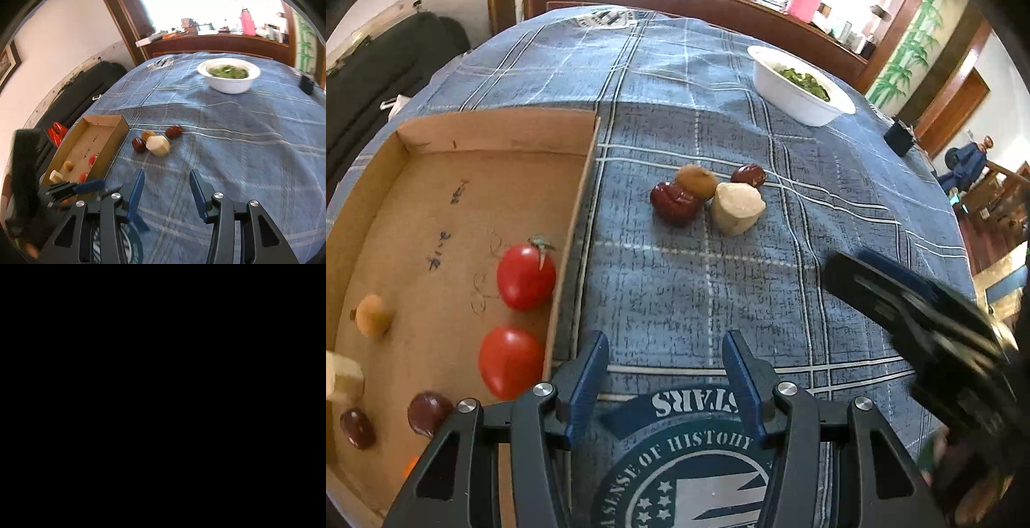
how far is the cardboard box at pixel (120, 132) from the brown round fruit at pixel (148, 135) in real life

Looks like 7.5 cm.

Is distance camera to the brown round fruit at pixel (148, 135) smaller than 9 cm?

No

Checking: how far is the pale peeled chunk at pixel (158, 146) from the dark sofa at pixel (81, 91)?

Roughly 119.2 cm in a straight line.

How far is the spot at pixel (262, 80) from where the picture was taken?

Looks like 24.7 cm.

